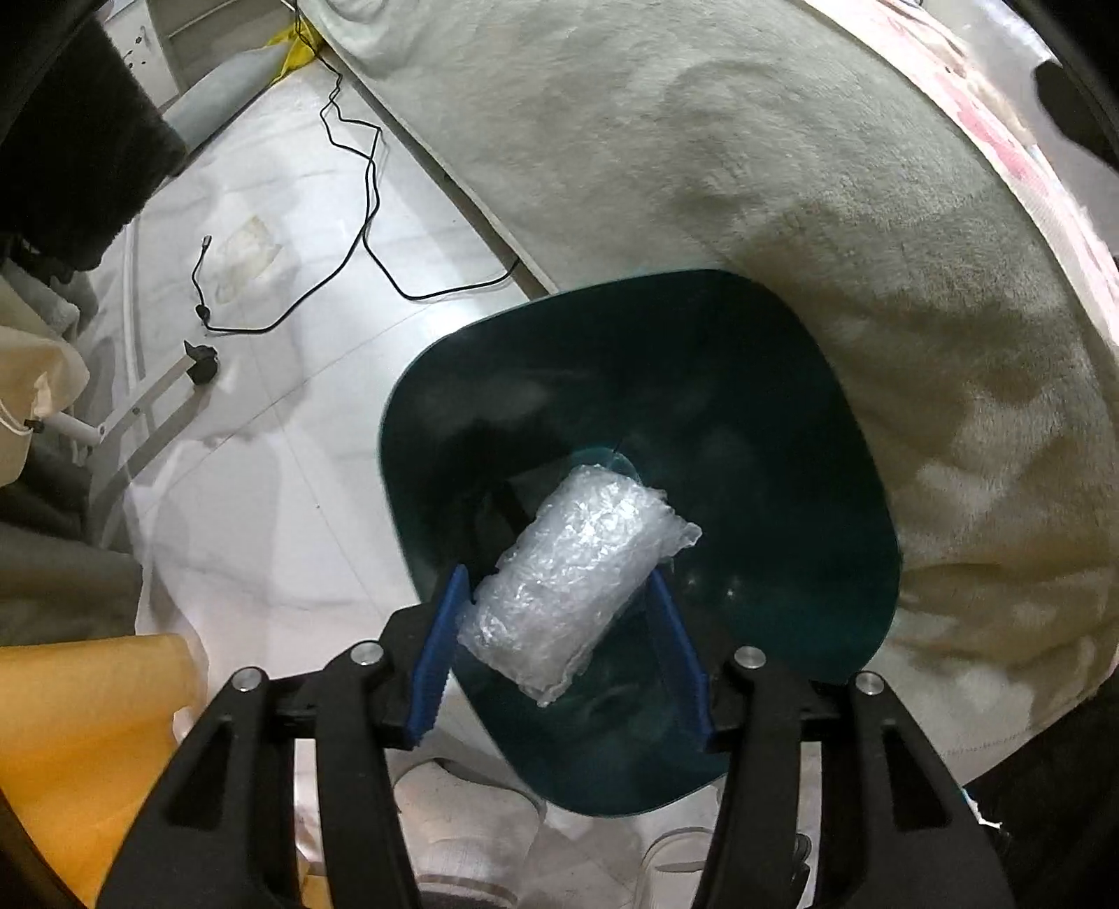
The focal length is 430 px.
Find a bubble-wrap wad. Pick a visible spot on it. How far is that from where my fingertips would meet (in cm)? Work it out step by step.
Where the fingertips would meet: pixel (554, 575), depth: about 13.1 cm
Bubble-wrap wad: pixel (574, 581), depth: about 10.7 cm
Forward = object depth - fingertip depth = 10.7 - 13.1 = -2.4 cm
Right of the fingertips: about 0.5 cm
Down from the fingertips: about -0.5 cm
Distance = sqrt(forward^2 + right^2 + down^2) = sqrt((-2.4)^2 + 0.5^2 + (-0.5)^2) = 2.5 cm
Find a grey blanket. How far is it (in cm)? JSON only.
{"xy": [700, 175], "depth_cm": 17.1}
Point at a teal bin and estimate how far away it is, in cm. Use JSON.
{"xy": [770, 385], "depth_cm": 22.6}
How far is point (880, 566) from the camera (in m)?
0.188
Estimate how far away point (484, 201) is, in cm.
38.7
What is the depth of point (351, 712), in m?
0.058
